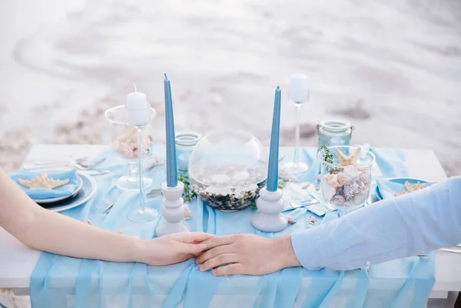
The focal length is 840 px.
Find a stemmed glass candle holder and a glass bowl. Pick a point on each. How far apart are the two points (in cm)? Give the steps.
Stemmed glass candle holder: at (140, 122), depth: about 195.9 cm
Glass bowl: at (128, 145), depth: about 213.9 cm
Offset in the image plane: about 6.9 cm
Depth offset = 213.9 - 195.9 = 18.0 cm
Straight-line distance = sqrt(offset in the image plane^2 + depth offset^2) = sqrt(6.9^2 + 18.0^2) = 19.3 cm
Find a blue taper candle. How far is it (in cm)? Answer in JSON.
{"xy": [170, 137], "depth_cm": 183.4}
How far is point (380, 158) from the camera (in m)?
2.328
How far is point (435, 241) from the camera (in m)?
1.789
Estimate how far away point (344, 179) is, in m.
1.959
